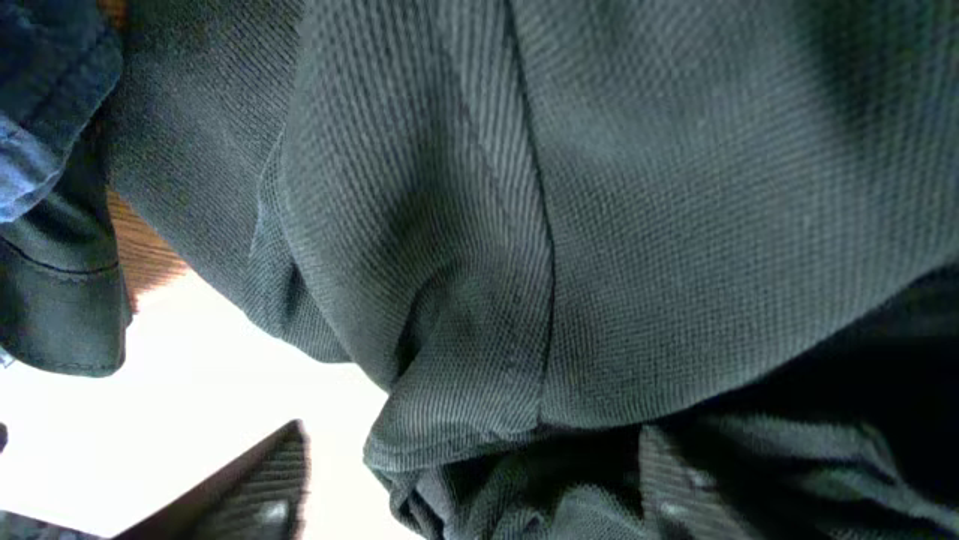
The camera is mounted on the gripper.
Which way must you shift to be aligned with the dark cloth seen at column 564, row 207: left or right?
right
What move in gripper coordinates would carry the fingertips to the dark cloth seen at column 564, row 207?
right: 1.5 cm, up: 4.6 cm, forward: 0.6 cm
